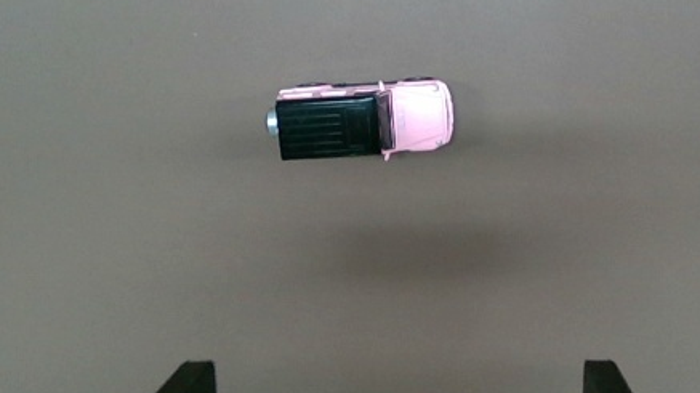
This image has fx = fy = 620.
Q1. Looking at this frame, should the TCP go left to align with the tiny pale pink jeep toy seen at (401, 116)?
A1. Yes

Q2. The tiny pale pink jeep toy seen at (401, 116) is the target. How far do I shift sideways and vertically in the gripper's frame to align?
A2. Left: 1.8 centimetres, up: 5.1 centimetres

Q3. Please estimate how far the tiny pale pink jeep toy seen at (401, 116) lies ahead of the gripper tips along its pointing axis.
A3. 28.4 centimetres

